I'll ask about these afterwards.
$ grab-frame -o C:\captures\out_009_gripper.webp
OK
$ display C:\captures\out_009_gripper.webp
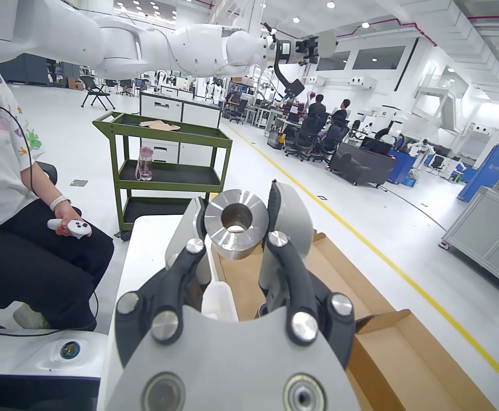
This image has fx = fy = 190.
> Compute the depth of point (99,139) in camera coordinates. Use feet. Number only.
8.5
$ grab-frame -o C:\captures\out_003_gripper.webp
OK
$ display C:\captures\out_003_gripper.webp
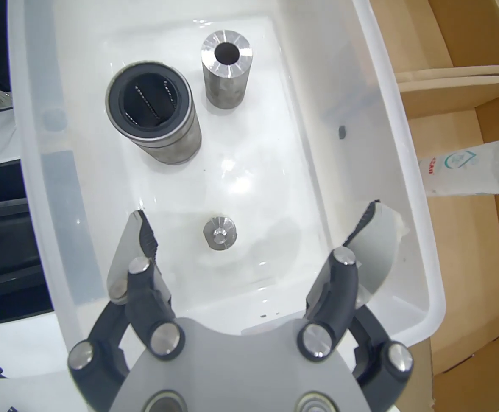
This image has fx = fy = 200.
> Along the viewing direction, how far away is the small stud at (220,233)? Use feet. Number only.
0.5
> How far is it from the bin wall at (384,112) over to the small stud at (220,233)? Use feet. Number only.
0.4
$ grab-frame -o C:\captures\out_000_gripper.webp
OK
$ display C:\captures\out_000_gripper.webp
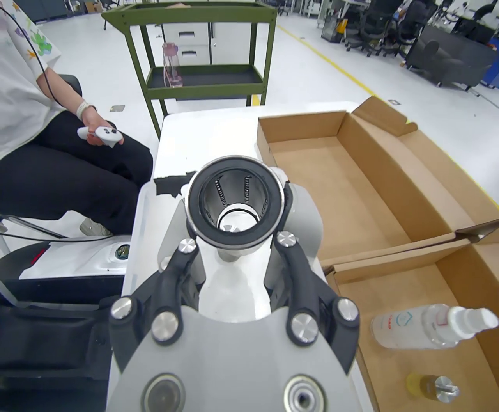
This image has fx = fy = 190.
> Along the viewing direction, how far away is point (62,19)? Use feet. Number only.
12.2
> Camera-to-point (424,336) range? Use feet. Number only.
0.5
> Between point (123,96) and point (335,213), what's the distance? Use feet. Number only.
7.3
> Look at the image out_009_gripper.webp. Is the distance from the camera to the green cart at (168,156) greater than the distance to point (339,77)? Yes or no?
No.
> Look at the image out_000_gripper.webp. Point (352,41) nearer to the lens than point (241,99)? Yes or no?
No.
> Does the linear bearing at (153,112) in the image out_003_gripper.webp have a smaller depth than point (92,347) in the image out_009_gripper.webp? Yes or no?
Yes.
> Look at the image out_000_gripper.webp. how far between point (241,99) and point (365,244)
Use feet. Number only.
5.7
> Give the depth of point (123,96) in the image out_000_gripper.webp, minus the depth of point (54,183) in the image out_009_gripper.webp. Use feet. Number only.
3.5
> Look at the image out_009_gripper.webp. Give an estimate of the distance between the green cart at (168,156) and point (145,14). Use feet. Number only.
20.5
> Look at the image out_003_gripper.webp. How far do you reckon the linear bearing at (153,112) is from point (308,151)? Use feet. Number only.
0.5
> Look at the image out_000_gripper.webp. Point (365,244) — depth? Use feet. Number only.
0.9
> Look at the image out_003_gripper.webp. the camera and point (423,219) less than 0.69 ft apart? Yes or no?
Yes.
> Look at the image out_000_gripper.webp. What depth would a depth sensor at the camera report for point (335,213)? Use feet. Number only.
1.1
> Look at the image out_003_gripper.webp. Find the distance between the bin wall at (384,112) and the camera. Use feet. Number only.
0.4
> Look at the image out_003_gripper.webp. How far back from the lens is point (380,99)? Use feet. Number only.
0.4
